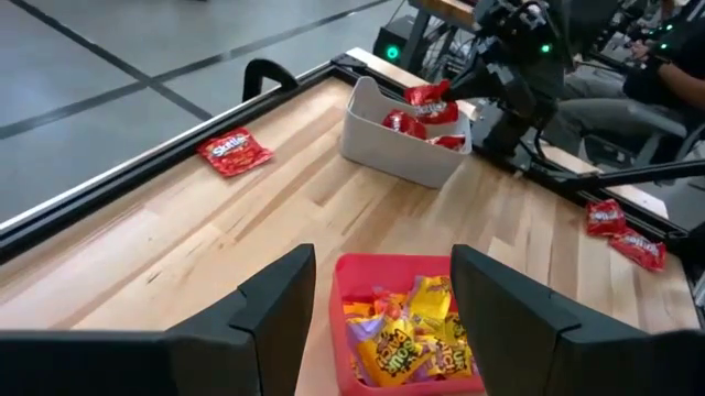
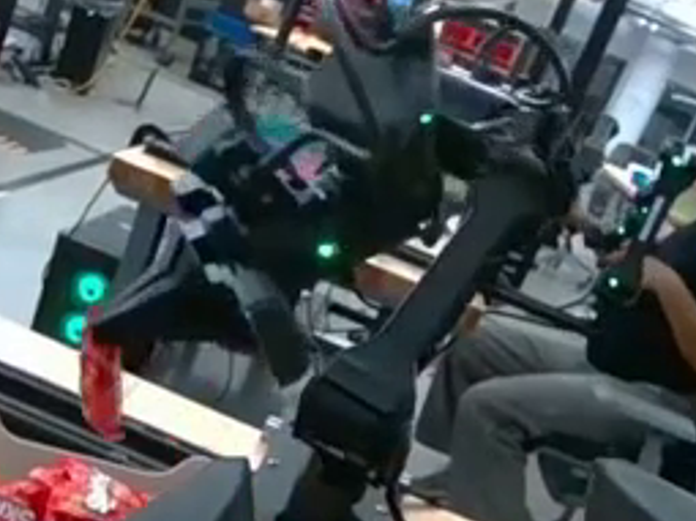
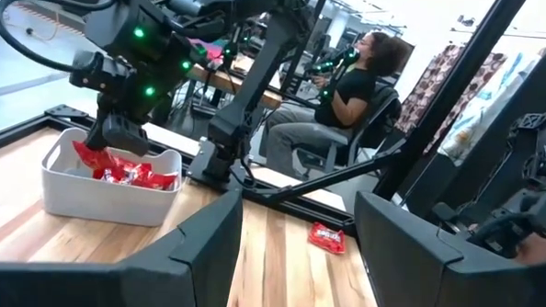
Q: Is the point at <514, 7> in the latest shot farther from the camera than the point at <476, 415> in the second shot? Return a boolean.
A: false
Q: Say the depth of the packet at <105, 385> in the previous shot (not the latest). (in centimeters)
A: 50.1
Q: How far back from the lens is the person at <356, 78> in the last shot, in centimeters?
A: 184.4
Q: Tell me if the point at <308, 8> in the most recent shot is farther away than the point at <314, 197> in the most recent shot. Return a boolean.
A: false
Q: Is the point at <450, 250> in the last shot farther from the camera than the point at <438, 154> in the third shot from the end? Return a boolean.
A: false
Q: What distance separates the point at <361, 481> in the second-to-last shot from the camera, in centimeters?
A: 68.4
